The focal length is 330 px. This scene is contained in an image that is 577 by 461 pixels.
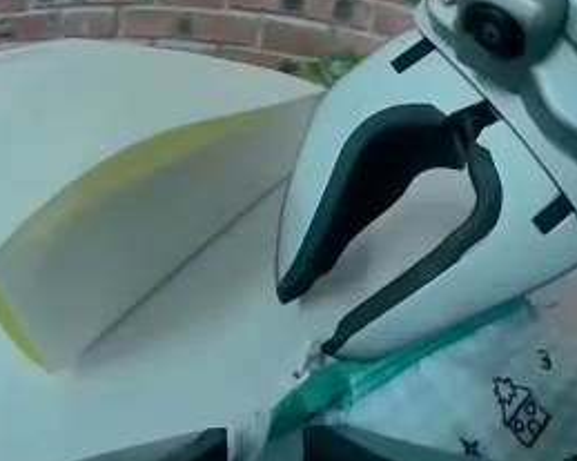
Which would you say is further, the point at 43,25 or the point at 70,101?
the point at 43,25

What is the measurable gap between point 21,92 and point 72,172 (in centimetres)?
12.2

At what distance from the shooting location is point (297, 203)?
130mm

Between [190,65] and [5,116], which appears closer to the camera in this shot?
[5,116]

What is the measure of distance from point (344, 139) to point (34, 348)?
0.424 ft

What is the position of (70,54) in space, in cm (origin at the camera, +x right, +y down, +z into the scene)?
(-17.5, -14.9, 23.2)

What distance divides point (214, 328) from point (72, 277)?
0.064 metres

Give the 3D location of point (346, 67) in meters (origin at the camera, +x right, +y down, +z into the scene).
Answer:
(0.044, -0.122, 0.243)

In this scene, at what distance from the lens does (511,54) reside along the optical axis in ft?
0.249

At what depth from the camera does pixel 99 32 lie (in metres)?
0.520

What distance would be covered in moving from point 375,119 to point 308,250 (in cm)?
5.3

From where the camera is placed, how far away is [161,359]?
124 mm

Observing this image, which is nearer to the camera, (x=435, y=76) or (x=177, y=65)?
(x=435, y=76)

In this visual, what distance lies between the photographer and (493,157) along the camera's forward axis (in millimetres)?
94

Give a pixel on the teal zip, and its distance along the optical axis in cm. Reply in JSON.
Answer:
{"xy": [417, 355], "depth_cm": 12.7}

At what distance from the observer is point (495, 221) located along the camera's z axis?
9.5cm

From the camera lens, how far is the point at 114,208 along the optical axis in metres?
0.109

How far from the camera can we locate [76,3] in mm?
483
